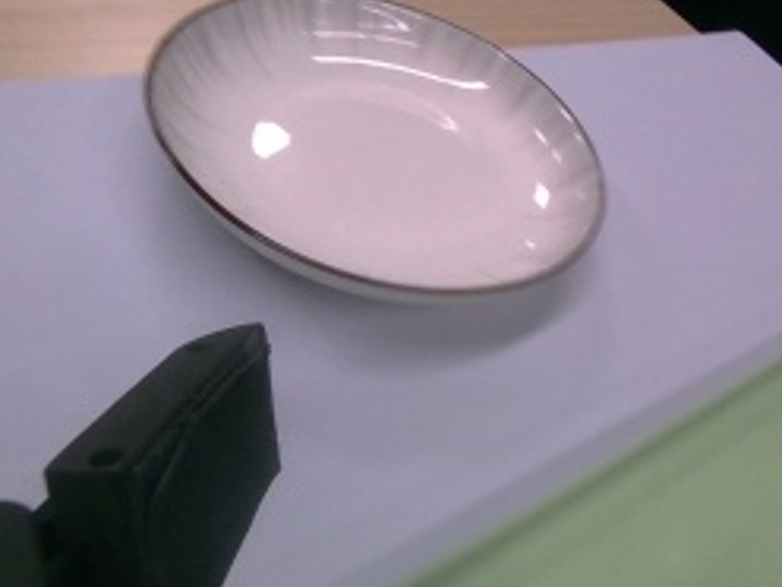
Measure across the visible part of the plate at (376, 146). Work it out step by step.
Real size ≈ 17.6 cm
Edge pixels: (152, 58), (594, 235)
Size in pixels = √((594 - 152)² + (235 - 58)²) = 476 px
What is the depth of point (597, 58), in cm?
43.2
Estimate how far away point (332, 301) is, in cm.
24.4
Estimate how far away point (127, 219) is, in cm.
23.7
